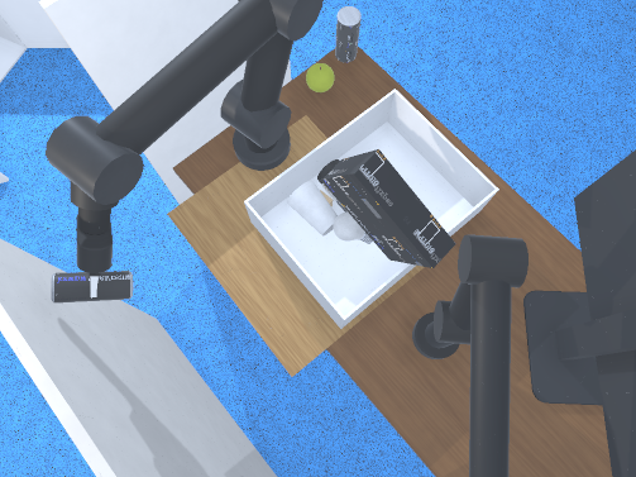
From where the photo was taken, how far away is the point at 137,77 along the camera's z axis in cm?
122.6

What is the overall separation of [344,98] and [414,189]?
0.918ft

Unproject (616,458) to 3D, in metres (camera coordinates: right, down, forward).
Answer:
(0.495, 0.365, 0.838)

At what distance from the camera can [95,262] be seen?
807 millimetres

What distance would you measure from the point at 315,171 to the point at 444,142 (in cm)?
27.8

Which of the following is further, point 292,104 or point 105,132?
point 292,104

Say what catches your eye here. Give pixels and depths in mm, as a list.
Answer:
- can [82,286]: 874 mm
- bulb [349,229]: 954 mm
- box [388,210]: 801 mm

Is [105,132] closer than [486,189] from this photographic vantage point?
Yes

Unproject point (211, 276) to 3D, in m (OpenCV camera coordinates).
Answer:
(-0.403, 0.144, 1.892)

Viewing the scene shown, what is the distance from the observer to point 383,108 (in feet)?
3.541

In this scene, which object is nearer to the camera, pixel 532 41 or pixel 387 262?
pixel 387 262

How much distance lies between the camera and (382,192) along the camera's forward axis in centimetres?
79.6

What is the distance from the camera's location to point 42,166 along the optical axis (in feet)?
6.661

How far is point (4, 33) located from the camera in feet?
7.093

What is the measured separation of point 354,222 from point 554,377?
0.494m

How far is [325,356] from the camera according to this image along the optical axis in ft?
5.916

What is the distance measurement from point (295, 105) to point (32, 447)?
58.39 inches

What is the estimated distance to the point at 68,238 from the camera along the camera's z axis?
6.350ft
